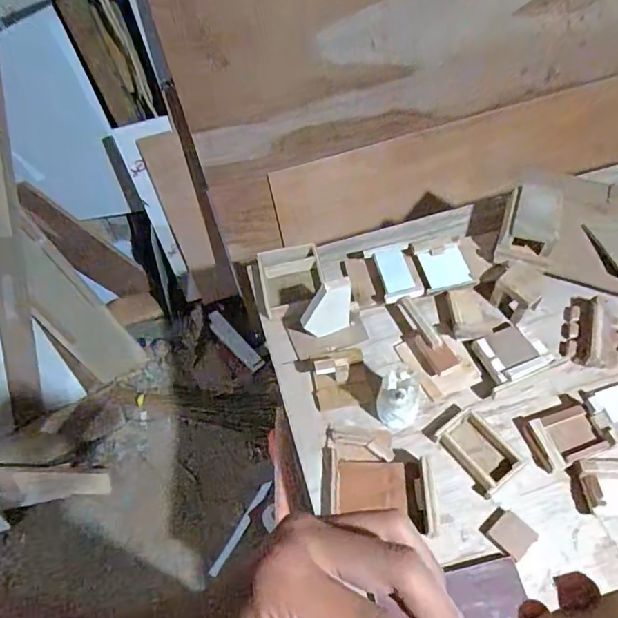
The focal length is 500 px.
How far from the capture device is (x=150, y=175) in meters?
1.523

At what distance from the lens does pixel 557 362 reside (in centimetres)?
78.9

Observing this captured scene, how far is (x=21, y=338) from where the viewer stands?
161.7 cm

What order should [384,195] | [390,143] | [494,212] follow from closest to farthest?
[494,212] → [390,143] → [384,195]

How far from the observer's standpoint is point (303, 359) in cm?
90.0

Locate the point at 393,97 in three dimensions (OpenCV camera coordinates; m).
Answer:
(0.226, -0.565, 1.339)

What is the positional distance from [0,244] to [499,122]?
1517 mm

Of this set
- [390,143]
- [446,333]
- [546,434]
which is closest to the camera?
[546,434]

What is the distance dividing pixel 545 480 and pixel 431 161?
3.614ft

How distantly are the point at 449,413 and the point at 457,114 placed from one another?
1.033 meters

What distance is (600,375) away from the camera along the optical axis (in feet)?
2.646

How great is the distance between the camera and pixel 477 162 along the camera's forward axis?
163.0 cm

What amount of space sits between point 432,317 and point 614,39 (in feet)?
3.824

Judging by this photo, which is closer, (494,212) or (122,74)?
(494,212)

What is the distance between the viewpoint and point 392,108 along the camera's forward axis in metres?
1.369

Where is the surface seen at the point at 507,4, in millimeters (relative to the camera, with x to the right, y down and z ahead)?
(518, -796, 1298)

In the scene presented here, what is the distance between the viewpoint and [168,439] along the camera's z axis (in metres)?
1.684

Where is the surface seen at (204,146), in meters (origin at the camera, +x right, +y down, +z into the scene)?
(-0.272, -0.424, 1.328)

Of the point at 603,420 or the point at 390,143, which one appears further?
the point at 390,143

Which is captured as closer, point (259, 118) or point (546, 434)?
point (546, 434)

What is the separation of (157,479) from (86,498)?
22.1 centimetres

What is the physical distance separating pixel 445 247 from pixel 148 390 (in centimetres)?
121.2

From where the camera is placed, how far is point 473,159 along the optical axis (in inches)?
63.68
